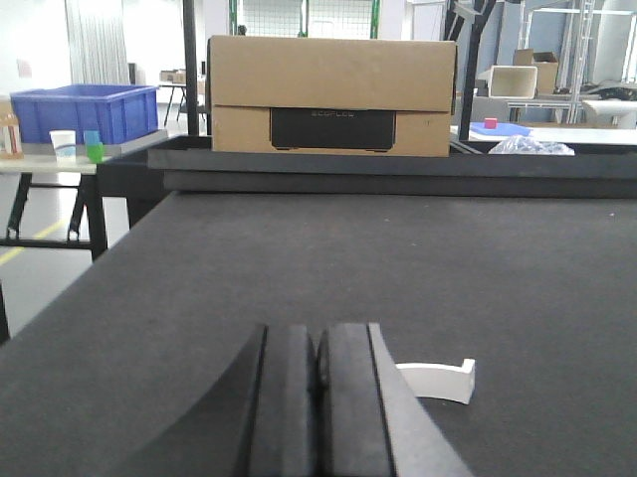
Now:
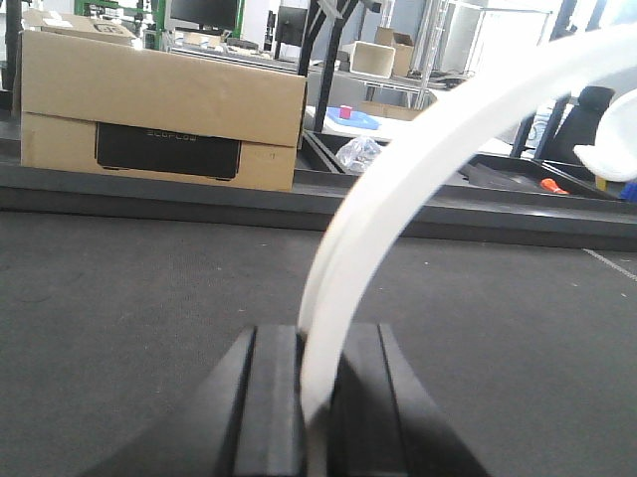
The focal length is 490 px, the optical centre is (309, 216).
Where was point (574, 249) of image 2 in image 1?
out of view
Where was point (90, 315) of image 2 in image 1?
[280, 246]
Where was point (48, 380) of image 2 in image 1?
[254, 279]
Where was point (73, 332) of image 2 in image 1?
[268, 255]
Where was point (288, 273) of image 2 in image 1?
[456, 222]
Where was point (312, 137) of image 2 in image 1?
[458, 144]
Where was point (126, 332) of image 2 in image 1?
[313, 255]
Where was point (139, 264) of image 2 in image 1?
[315, 218]
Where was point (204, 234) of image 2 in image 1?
[368, 201]
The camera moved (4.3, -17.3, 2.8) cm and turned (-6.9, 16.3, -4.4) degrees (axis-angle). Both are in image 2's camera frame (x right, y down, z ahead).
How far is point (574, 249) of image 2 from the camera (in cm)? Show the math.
Match in image 1: out of view, so can't triangulate
Depth ≈ 115.0 cm
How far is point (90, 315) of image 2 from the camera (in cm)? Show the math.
Match in image 1: (280, 246)
Lens distortion: small
Corrected for the turn = (280, 246) rotated by (6.9, -16.3, 4.4) degrees = (134, 179)
Parallax in y = 179 - 315 = -136 px
Pixels from centre = 179 - 216 = -37 px
Depth = (focal length · move down - pixels from centre · move ahead) / parallax = (490 · (-17.3) - (-37) · 2.8) / (-136) = (-8477 - (-103.6)) / (-136) = -8373.4 / (-136) = 61.6 cm
